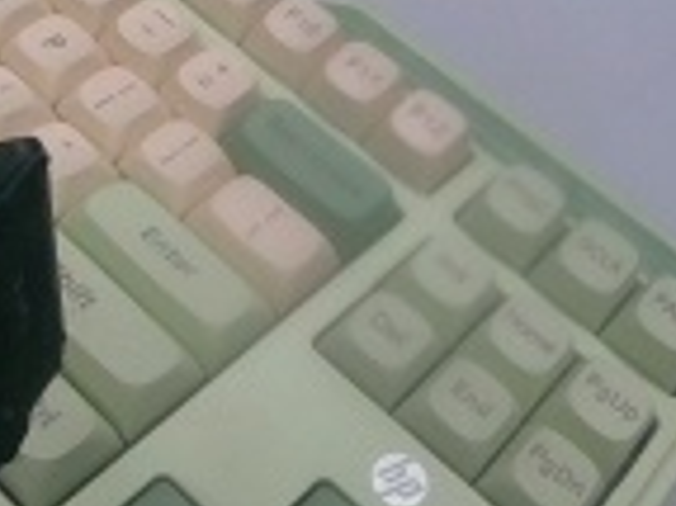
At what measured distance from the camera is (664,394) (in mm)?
203

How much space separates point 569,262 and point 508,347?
0.026 m

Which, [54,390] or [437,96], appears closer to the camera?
[54,390]

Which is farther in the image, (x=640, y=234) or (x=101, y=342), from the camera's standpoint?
(x=640, y=234)

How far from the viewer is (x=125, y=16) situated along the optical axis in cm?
22.0

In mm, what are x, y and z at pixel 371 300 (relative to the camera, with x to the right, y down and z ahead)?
(6, 9, 193)

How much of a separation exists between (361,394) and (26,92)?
0.089 metres

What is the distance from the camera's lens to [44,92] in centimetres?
21.0

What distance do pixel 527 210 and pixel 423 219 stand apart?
2.2 cm

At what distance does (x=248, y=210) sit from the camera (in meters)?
0.199

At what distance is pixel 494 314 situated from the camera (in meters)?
0.197

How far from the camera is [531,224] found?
210 millimetres

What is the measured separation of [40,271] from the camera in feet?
0.310

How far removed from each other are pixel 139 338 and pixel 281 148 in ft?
0.172

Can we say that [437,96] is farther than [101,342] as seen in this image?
Yes

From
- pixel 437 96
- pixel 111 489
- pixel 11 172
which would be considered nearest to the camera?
pixel 11 172

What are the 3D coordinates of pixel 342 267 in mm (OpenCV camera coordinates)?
(1, 2, 203)

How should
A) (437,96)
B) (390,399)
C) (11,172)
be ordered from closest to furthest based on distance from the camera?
1. (11,172)
2. (390,399)
3. (437,96)

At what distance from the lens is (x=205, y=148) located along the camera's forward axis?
0.673ft

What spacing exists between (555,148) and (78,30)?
111 millimetres

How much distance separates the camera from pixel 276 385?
185 mm

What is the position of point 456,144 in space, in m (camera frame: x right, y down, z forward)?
(0.026, -0.024, 0.220)

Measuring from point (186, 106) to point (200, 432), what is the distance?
71 mm
